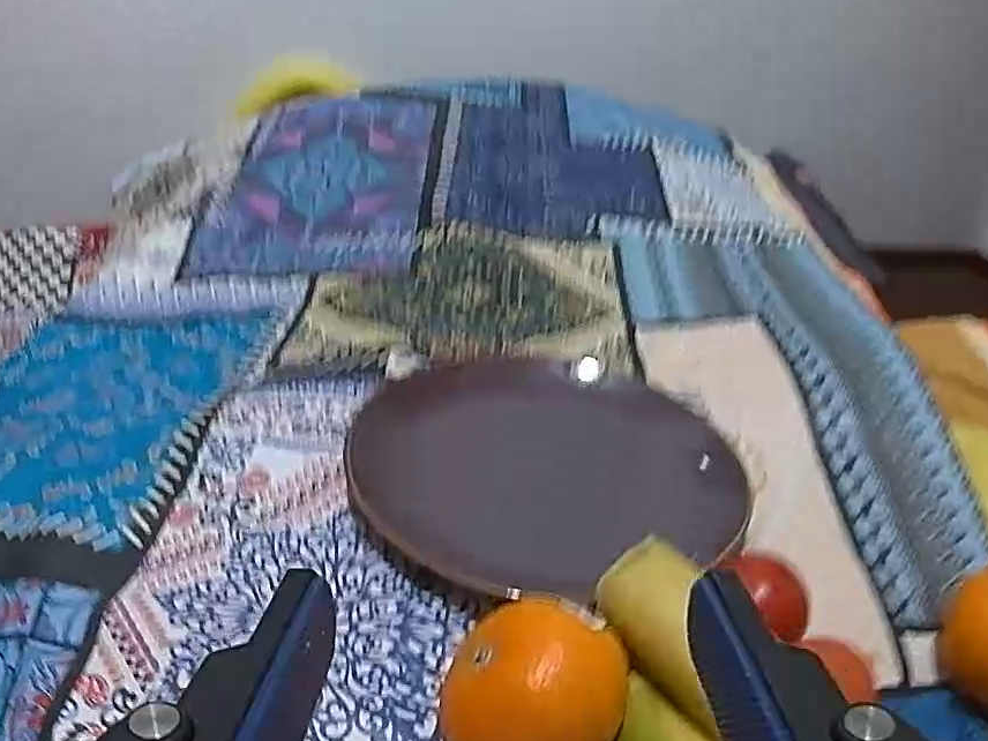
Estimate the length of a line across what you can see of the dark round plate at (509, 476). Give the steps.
Actual size ≈ 19.1 cm
Edges: (345, 458), (750, 503)
Size in pixels = √((750 − 345)² + (503 − 458)²) = 407 px
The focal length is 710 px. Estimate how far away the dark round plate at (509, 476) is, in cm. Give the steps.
Distance from the camera = focal length × actual size ÷ size in pixels = 710 × 19.1 ÷ 407 = 33.3 cm
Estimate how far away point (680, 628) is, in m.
0.214
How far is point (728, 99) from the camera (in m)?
1.556
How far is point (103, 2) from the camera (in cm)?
108.8
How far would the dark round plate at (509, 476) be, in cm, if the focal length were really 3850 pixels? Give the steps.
Distance from the camera = focal length × actual size ÷ size in pixels = 3850 × 19.1 ÷ 407 = 180.7 cm
